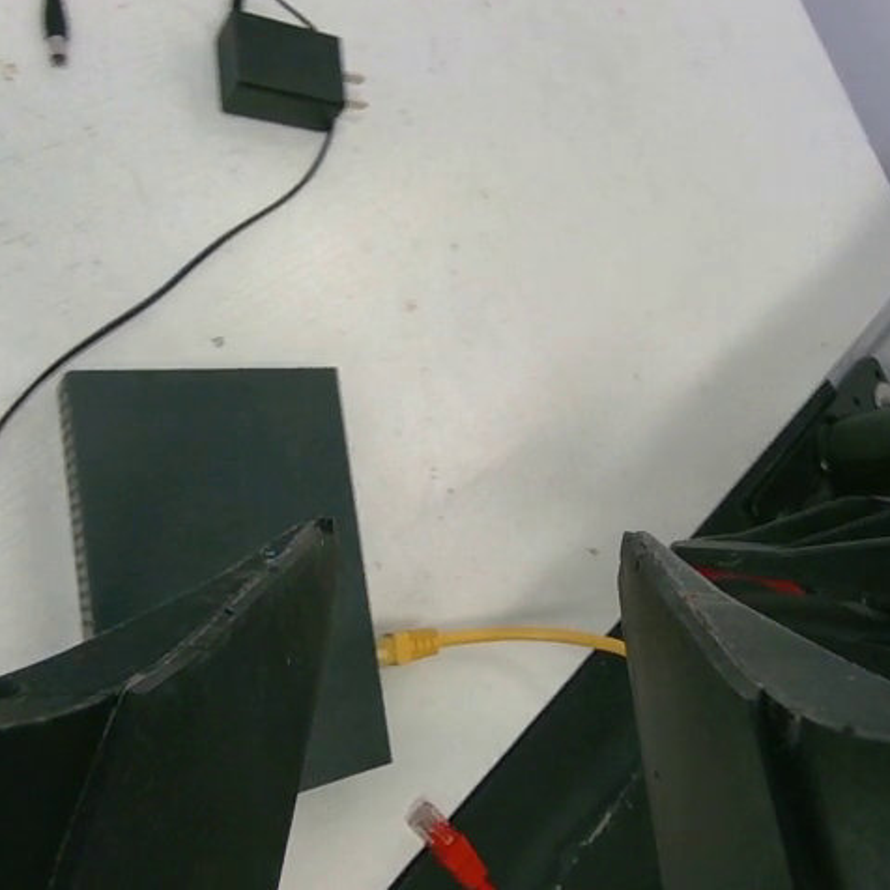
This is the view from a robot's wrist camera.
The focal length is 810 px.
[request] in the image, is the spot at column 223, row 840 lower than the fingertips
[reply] yes
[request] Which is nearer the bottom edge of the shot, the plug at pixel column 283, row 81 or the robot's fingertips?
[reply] the robot's fingertips
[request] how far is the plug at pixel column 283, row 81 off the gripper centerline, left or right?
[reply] left 0.089 m
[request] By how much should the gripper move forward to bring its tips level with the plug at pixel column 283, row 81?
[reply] approximately 0.248 m
